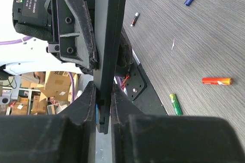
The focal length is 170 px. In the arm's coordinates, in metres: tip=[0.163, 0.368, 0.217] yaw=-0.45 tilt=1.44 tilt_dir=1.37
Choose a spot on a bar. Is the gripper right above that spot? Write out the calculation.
Bar: pixel (111, 26)
Going straight down, the gripper lands at: (232, 105)
Offset right in the image ≈ 0.067 m, ignoring height (the point only appears left of the landing spot because of the viewpoint)
Offset up in the image ≈ 0.009 m
Image right, in the arm's axes = (cos(yaw), sin(yaw)) = (cos(-0.45), sin(-0.45)) = (0.900, -0.435)
Image up, in the arm's axes = (-sin(yaw), cos(yaw)) = (0.435, 0.900)
Move = offset right × image right + offset up × image up = 0.067 × (0.900, -0.435) + 0.009 × (0.435, 0.900) = (0.064, -0.021) m
Target = tip + move = (0.163, 0.368) + (0.064, -0.021) = (0.227, 0.347) m
Distance to move = √(0.064² + (-0.021)²) = 0.067 m
Lined up (within 0.02 m)? 0.067 ≥ 0.02, so no
